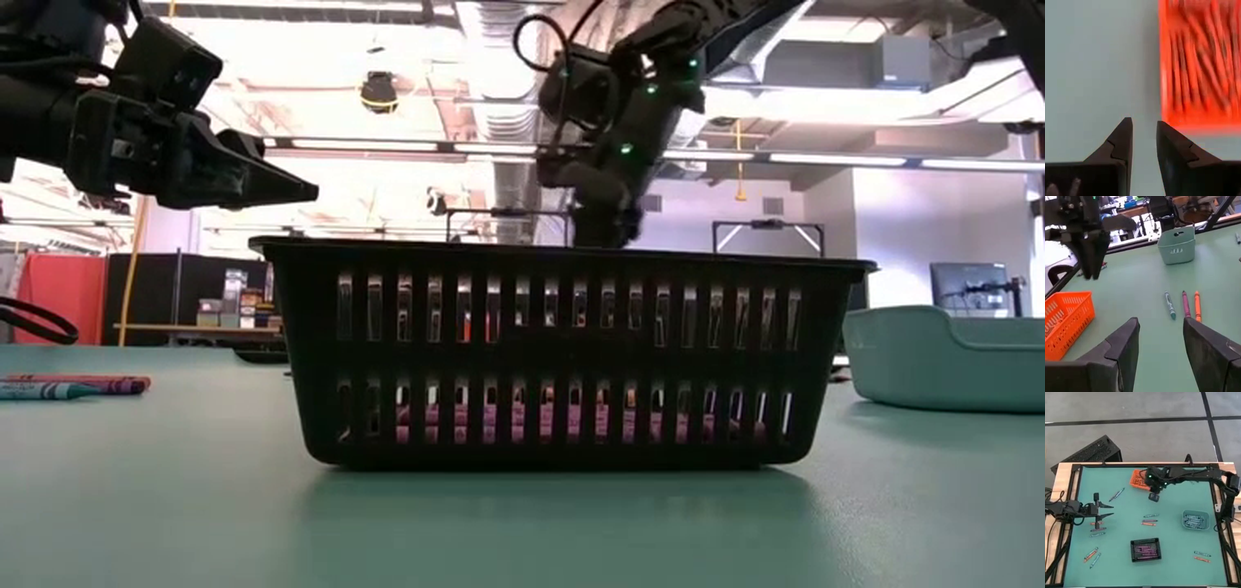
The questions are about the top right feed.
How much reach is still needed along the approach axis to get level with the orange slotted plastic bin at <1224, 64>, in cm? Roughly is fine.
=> 11 cm
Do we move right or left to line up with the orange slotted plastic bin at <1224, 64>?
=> Right
